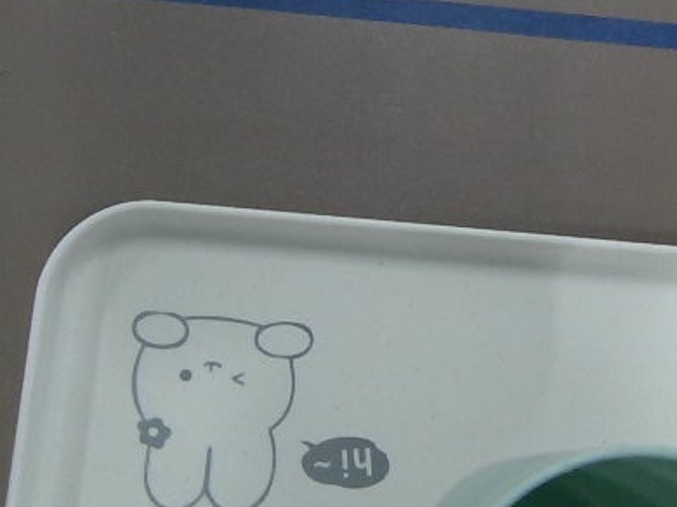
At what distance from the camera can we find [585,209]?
0.282 metres

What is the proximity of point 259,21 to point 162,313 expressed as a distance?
0.357ft

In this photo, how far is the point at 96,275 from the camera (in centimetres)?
27.2

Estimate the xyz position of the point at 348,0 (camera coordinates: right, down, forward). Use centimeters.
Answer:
(0.3, -9.2, 28.6)

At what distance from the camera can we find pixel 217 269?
0.275 metres

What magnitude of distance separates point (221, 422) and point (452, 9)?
16.7 cm

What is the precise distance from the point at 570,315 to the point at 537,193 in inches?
1.73

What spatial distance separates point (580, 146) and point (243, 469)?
0.161 meters

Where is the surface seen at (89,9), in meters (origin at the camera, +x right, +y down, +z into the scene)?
(-0.089, -0.087, 0.284)

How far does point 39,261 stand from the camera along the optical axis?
10.87 inches

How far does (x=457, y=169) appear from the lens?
11.11 inches

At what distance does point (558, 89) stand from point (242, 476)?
174 mm

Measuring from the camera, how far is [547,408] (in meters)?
0.274

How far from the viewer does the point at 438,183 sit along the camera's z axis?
282mm

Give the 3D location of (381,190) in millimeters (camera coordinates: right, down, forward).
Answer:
(15, -22, 281)

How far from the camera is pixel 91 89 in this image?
0.281 meters

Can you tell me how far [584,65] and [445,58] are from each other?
0.051m

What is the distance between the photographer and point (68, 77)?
0.282m
